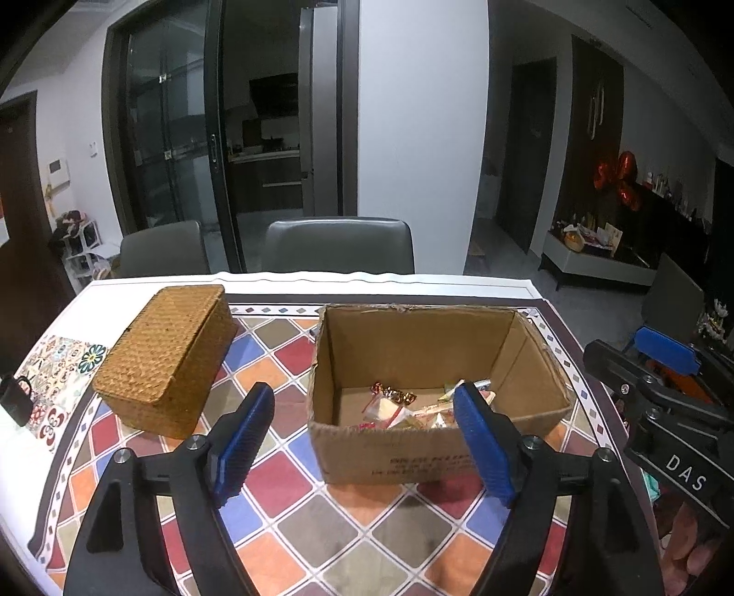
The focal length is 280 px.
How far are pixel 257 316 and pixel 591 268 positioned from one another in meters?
2.487

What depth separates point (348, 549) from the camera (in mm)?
217

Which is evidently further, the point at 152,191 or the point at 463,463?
the point at 152,191

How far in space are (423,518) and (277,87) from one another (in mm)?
3733

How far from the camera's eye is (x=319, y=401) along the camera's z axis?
24.2 centimetres

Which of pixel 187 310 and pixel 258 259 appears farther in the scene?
pixel 258 259

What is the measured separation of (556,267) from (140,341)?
8.773ft

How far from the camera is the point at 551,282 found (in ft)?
6.824

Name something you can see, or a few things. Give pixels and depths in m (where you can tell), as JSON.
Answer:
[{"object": "closed woven wicker box", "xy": [165, 358], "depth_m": 0.306}, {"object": "small dark mug", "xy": [16, 399]}, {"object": "open cardboard box", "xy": [427, 454], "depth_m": 0.216}]

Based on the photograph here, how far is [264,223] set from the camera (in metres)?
2.832

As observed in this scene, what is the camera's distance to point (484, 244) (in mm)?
2623

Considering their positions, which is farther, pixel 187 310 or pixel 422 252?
pixel 422 252

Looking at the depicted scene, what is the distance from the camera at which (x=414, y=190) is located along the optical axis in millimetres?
1236

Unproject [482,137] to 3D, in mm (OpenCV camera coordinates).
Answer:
(557, -812, 1049)

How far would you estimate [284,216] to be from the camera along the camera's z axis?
2963 millimetres

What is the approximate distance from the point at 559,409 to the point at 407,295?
16.24 inches

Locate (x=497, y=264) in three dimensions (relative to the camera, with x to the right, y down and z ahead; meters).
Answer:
(1.186, -0.414, 2.269)

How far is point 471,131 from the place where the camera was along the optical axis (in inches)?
40.83
